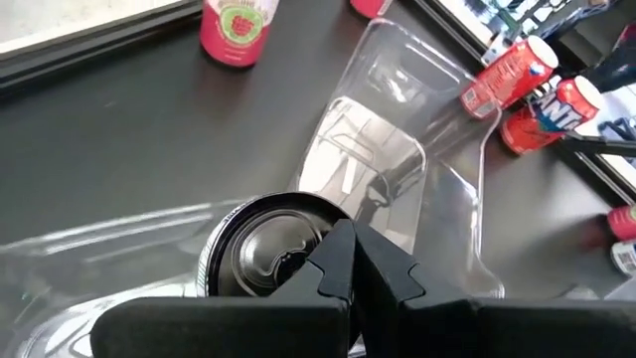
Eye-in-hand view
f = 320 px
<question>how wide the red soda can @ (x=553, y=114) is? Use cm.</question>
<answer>5.2 cm.</answer>
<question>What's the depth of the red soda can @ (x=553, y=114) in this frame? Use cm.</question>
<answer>38.2 cm.</answer>
